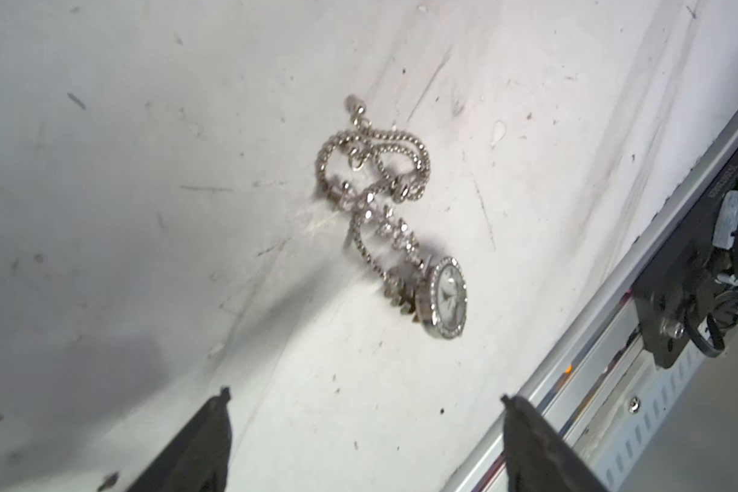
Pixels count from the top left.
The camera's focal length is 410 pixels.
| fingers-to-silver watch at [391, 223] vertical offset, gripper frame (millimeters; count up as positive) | 16 |
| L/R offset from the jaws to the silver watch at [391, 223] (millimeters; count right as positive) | 6 |
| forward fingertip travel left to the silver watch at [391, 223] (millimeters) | 55 |
